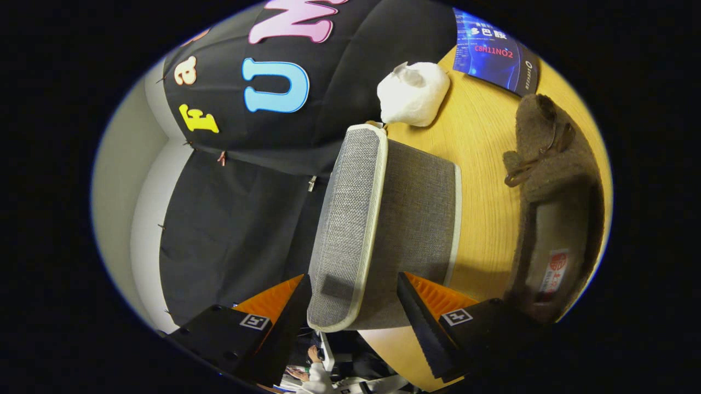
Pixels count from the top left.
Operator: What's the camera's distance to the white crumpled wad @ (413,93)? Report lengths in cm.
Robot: about 24.9 centimeters
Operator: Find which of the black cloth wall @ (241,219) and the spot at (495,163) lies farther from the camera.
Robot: the black cloth wall @ (241,219)
